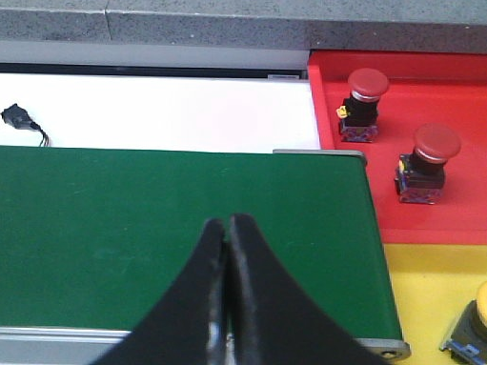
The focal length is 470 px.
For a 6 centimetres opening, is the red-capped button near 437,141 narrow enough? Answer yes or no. Yes.
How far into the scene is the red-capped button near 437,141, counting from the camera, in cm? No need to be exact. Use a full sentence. Looking through the camera, the red-capped button near 437,141 is about 39 centimetres away.
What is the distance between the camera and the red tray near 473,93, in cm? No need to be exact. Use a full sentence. The red tray near 473,93 sits 54 centimetres from the camera.
